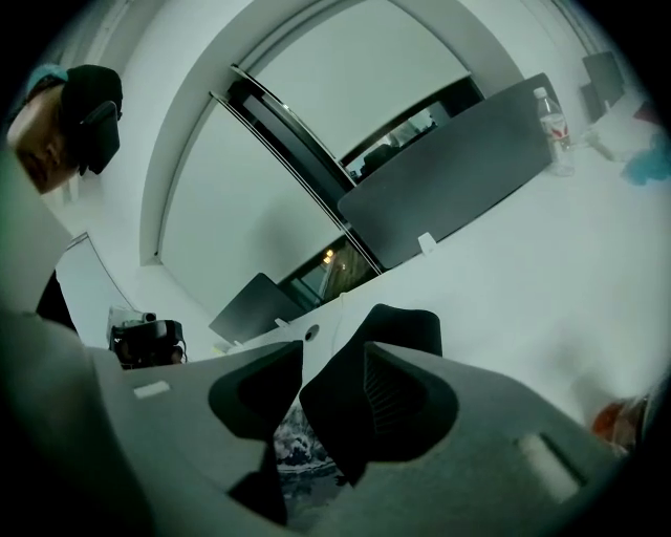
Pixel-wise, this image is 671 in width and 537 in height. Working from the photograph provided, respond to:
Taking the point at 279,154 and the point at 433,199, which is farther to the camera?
the point at 279,154

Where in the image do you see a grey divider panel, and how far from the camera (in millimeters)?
[450, 173], 316 millimeters

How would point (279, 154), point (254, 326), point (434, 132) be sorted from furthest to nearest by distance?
point (254, 326) → point (279, 154) → point (434, 132)

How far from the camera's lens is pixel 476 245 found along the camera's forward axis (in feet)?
1.042

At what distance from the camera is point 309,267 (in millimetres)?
720

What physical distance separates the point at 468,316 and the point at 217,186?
96.6 cm

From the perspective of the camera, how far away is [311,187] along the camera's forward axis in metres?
0.566

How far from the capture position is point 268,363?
0.201 feet

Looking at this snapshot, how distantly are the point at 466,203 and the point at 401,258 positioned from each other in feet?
0.807

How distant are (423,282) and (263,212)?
64.3cm

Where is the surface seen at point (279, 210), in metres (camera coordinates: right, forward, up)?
(-0.232, 0.615, 0.233)

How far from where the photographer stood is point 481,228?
0.335 meters

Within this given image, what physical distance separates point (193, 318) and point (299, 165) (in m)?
1.337

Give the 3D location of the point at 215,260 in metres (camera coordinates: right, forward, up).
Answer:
(-0.651, 0.740, 0.033)

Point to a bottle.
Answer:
(550, 117)

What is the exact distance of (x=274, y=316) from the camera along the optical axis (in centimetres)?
65.8

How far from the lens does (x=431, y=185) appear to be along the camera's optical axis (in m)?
0.339

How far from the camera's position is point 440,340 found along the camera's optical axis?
252 mm

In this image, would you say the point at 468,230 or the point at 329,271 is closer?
the point at 468,230
